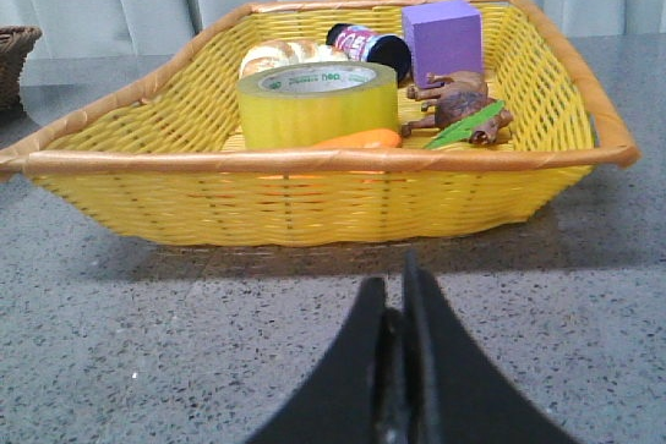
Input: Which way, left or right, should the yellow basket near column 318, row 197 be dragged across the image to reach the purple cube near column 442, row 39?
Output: right
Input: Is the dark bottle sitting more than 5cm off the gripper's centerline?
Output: nope
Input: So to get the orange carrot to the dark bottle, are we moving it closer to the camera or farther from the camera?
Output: farther
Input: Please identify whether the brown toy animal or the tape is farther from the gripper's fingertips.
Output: the brown toy animal
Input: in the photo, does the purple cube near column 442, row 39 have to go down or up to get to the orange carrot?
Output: down
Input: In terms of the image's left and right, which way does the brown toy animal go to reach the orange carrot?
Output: left
